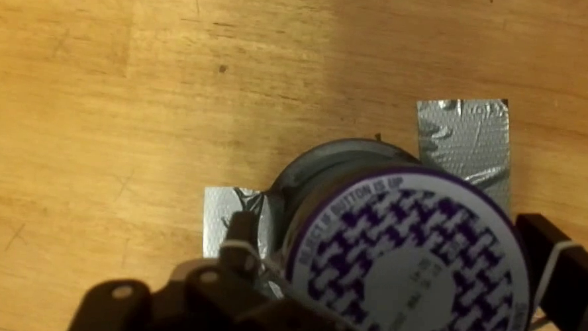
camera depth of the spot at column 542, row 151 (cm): 26.2
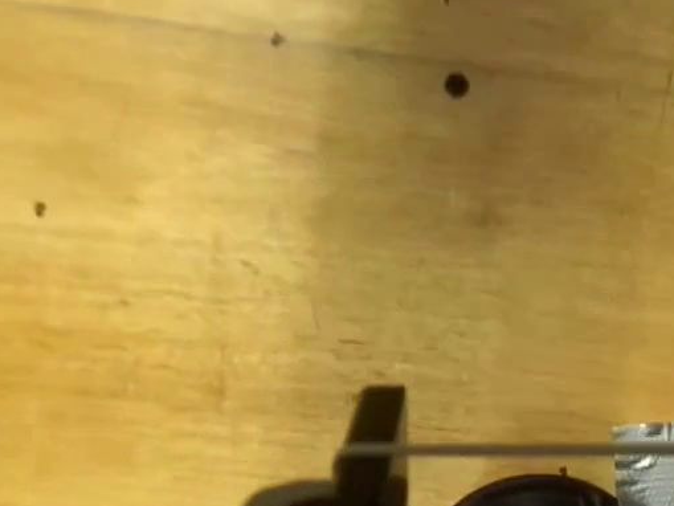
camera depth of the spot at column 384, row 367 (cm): 39.8
